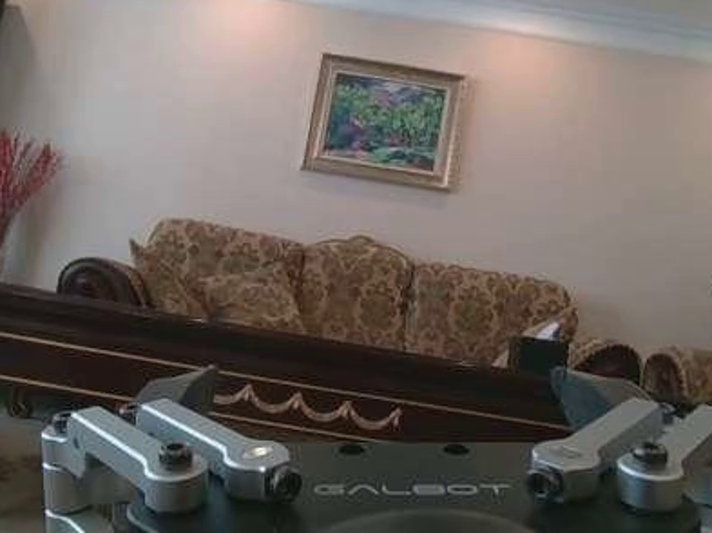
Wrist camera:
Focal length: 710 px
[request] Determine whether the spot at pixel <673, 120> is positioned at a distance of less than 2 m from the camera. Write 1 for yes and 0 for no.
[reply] 0
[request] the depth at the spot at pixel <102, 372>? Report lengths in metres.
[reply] 1.56
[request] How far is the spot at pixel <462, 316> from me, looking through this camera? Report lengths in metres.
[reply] 3.30
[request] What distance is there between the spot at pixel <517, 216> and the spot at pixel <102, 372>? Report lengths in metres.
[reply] 2.59
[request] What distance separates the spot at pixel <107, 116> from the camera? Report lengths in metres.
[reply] 3.74
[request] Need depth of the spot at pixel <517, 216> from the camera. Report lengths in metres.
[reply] 3.70
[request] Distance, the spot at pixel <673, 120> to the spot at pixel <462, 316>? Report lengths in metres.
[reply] 1.64
